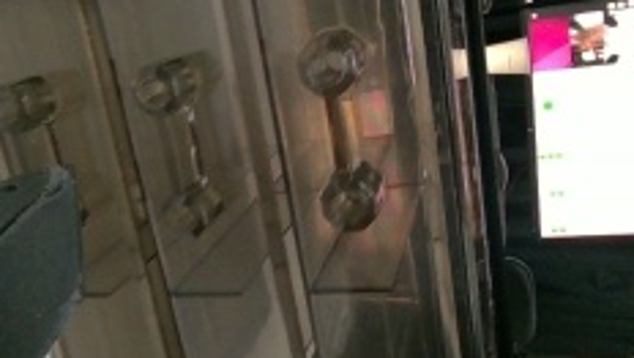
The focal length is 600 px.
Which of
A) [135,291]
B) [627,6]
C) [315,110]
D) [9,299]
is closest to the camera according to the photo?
[9,299]

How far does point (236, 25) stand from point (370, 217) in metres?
0.045

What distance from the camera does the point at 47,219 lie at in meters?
0.078

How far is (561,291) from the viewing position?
1.888m

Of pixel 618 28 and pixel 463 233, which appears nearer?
pixel 463 233

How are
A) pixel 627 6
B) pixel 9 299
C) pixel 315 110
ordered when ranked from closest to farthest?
pixel 9 299
pixel 315 110
pixel 627 6

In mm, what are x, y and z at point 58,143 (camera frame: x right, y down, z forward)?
(-56, -8, 127)

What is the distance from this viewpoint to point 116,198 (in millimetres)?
129

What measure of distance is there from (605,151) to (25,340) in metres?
1.405

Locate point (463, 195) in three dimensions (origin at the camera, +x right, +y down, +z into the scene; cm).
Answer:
(2.8, 0.3, 11.4)

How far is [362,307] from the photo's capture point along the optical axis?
0.126 m

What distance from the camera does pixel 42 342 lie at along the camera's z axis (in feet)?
0.256

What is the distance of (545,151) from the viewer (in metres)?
1.327

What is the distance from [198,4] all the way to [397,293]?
70 millimetres

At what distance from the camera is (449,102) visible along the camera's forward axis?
109 millimetres

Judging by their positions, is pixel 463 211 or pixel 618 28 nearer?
pixel 463 211

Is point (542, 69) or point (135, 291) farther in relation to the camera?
point (542, 69)

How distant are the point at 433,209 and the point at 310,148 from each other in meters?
0.026

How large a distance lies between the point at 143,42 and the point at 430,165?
0.202 ft

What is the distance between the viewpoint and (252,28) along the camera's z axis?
0.365 feet

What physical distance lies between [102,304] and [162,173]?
3.9 cm

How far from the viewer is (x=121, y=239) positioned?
13.3cm

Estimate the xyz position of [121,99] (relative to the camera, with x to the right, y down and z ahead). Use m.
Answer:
(-0.041, -0.017, 0.121)
